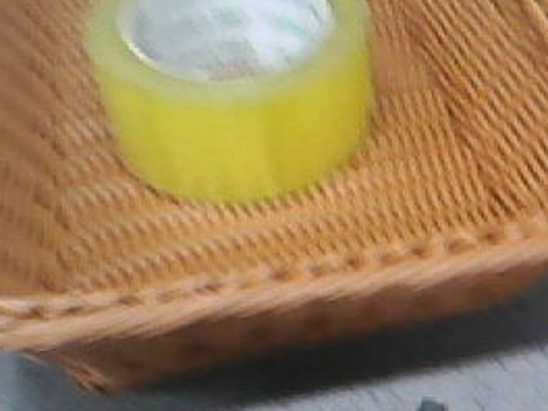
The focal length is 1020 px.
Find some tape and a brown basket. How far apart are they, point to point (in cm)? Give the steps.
Tape: pixel (227, 52), depth: about 45.2 cm
Brown basket: pixel (509, 162), depth: about 40.9 cm
Gap across the image: about 13.3 cm
Depth gap = 45.2 - 40.9 = 4.3 cm
Distance = sqrt(gap across the image^2 + depth gap^2) = sqrt(13.3^2 + 4.3^2) = 14.0 cm
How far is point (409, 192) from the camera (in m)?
0.41
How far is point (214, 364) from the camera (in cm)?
36.1
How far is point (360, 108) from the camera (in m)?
0.41
